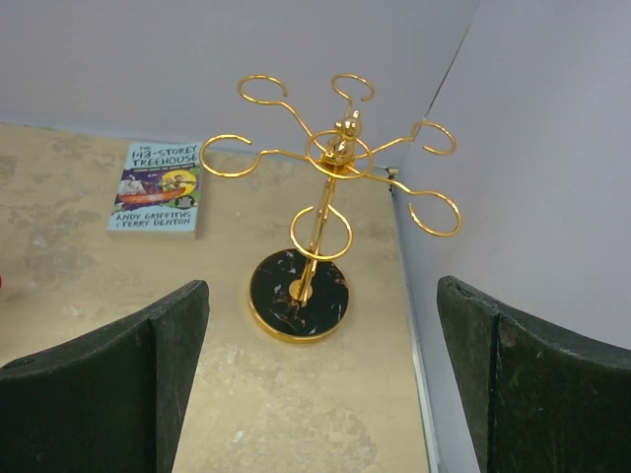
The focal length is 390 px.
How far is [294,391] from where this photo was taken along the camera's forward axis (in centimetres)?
52.3

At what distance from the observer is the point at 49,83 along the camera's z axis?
0.64m

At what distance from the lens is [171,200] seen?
63.6 centimetres

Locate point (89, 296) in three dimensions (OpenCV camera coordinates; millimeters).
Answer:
(-330, 77, 542)

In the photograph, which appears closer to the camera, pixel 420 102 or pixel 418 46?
pixel 418 46

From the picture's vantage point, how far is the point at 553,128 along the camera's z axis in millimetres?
399

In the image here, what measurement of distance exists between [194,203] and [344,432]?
0.42 metres

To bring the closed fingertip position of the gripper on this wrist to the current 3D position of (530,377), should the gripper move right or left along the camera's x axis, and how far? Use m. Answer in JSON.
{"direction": "right", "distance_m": 0.046}

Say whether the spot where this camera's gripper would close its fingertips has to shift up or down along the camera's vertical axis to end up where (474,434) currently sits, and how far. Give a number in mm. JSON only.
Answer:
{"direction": "down", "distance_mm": 41}

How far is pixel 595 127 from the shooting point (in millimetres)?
349

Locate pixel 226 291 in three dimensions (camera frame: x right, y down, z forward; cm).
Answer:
(-14.6, 7.5, 58.8)

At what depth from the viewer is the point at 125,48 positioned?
604 millimetres

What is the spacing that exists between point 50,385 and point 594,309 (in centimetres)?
38.9

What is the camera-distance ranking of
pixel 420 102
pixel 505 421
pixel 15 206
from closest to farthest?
pixel 505 421, pixel 15 206, pixel 420 102

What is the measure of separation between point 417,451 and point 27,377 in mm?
547

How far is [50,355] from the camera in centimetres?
8.1

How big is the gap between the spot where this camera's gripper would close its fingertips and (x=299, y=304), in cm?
43.3

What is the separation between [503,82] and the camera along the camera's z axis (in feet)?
1.62

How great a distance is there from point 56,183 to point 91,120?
0.14m

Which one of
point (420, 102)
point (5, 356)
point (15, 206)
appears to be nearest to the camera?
point (5, 356)

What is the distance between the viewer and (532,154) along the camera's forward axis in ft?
1.41

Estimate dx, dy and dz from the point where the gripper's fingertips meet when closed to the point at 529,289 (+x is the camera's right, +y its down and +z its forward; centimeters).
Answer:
(22.4, 3.5, 26.3)

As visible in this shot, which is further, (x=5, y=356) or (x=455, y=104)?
(x=455, y=104)

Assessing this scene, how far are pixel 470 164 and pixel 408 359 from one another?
30.2 centimetres

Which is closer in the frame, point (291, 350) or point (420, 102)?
point (291, 350)

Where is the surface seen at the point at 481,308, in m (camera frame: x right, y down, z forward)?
(0.045, 0.019, 0.108)

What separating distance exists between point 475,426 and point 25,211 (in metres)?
0.71
